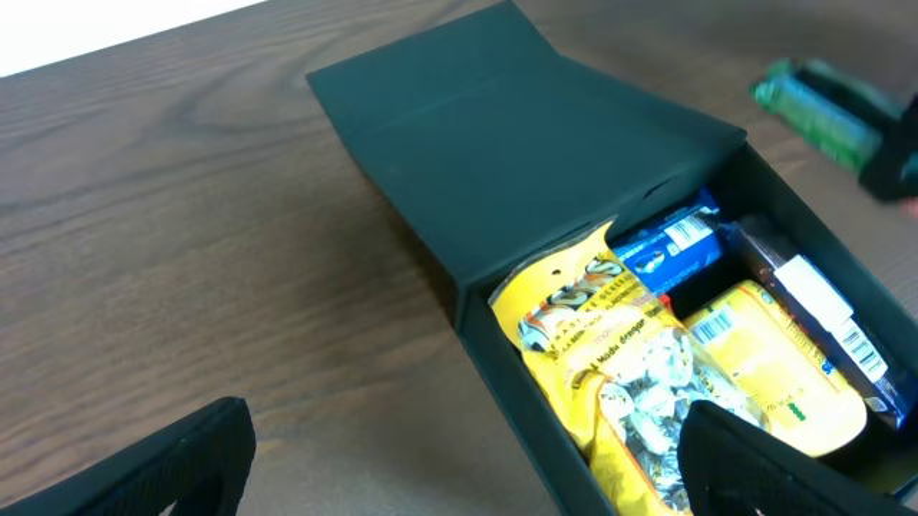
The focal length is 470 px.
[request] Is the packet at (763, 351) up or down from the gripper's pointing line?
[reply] down
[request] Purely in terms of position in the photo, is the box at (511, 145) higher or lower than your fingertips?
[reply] higher
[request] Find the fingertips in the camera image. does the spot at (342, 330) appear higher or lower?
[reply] higher
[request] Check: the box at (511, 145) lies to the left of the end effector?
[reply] no
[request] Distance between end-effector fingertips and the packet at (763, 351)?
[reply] roughly 22.9 cm
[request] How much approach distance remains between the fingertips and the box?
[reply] roughly 23.6 cm
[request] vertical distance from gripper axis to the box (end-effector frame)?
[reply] 0.5 cm up
